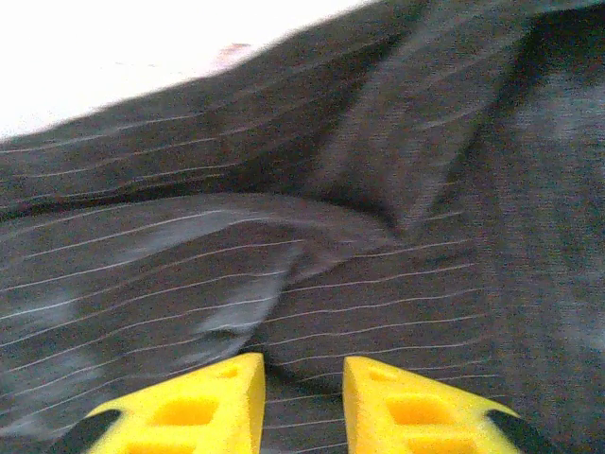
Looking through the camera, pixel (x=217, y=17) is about 14.5 centimeters away.
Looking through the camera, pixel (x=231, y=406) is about 6.5 centimeters away.
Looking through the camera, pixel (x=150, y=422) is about 6.1 centimeters away.
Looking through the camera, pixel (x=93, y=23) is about 15.4 centimeters away.
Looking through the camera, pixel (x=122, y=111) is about 13.1 centimeters away.
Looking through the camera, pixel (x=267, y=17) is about 14.2 centimeters away.
